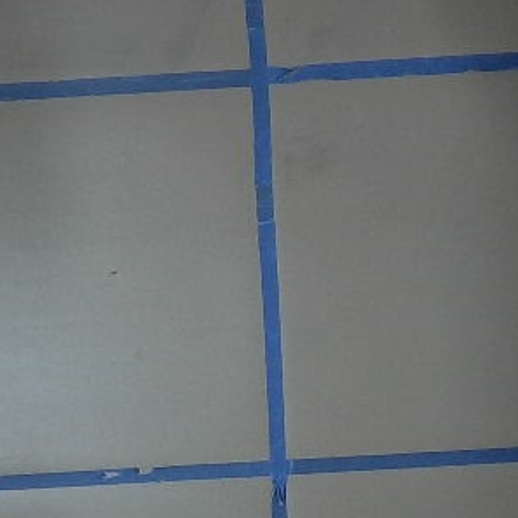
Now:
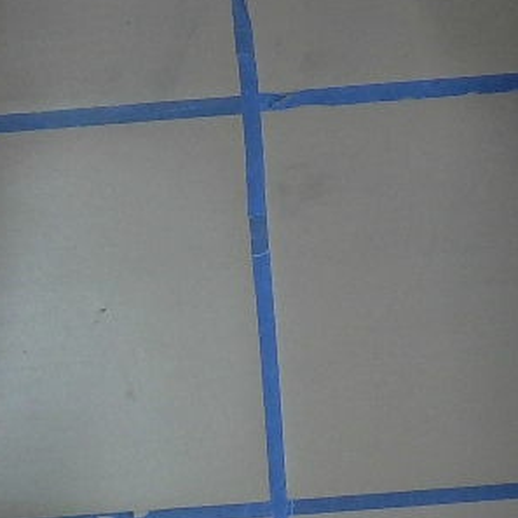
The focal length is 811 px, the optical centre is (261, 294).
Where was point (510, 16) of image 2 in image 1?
out of view
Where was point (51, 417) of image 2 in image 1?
[62, 375]
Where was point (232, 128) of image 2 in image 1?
[241, 99]
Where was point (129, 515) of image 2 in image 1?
[135, 471]
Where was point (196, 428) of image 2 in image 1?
[200, 388]
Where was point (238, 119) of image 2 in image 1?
[247, 91]
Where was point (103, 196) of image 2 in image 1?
[116, 163]
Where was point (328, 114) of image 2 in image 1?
[333, 88]
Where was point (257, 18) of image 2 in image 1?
out of view
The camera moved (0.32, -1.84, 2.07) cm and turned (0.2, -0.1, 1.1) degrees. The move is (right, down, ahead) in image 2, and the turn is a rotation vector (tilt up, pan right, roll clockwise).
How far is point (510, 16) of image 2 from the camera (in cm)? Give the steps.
Match in image 1: out of view, so can't triangulate
Depth ≈ 43.9 cm
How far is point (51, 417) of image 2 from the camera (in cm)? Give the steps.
Match in image 1: (62, 375)
Lens distortion: small
With the camera's turn undone = (62, 375) rotated by (-0.2, 0.1, -1.1) degrees = (65, 382)
Parallax in y = 382 − 417 = -35 px
Pixels from centre = 382 − 294 = 88 px
Depth = (focal length × move down − pixels from centre × move ahead) ÷ parallax = (811 × (-1.84) − 88 × 2.07) ÷ (-35) = (-1492.24 − 182.16) ÷ (-35) = -1674.4 ÷ (-35) = 47.8 cm
